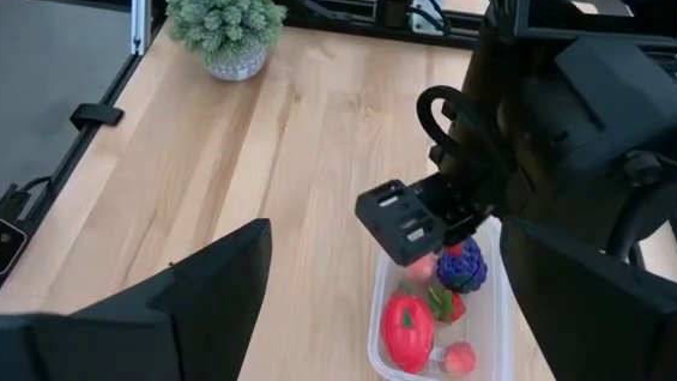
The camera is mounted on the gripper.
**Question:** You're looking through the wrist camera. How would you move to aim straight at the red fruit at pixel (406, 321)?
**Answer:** 1.6in to the right, then 7.4in down

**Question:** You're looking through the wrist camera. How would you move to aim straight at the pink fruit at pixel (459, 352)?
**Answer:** 3.6in to the right, then 8.9in down

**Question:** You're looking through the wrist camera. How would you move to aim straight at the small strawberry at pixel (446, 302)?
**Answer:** 3.2in to the right, then 7.5in down

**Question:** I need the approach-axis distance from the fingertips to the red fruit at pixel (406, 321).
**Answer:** 6.8in

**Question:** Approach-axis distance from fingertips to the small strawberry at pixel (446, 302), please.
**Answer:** 7.9in

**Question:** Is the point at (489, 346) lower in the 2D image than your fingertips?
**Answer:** yes

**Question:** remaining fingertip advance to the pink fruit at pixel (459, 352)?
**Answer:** 6.9in

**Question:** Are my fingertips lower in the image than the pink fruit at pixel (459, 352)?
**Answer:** no

